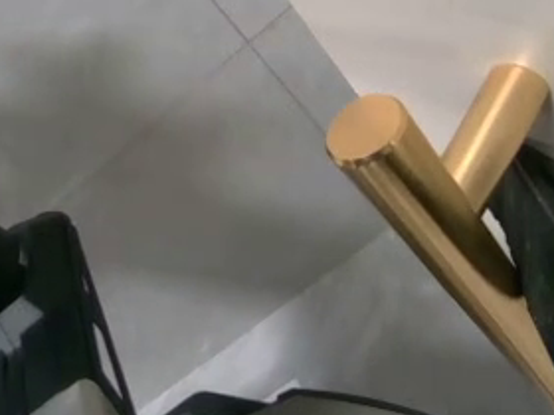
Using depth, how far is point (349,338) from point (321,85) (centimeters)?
35.6cm

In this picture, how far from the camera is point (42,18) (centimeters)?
58.0cm

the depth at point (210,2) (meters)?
0.627m

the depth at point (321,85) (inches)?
29.0in

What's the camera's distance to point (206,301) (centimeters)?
91.5cm

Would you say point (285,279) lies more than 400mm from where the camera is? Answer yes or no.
yes

